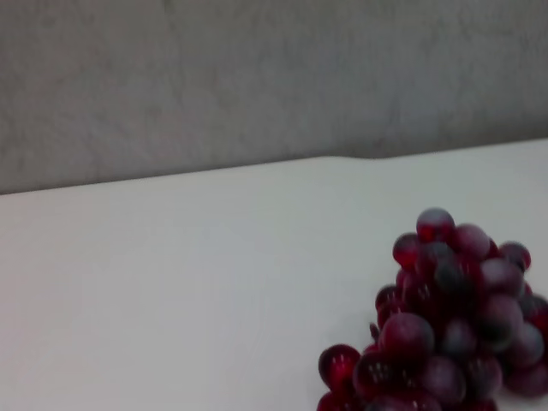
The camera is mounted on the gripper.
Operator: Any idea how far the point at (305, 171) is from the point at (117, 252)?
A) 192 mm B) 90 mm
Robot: A
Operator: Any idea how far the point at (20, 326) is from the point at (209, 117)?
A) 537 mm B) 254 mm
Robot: B
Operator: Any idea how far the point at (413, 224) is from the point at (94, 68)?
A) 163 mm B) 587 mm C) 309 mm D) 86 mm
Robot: C
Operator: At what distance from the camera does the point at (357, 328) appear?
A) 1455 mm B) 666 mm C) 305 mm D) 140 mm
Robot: C
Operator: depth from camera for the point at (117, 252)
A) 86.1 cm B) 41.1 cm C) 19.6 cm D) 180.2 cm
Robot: B
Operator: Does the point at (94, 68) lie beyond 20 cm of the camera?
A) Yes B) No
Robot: A
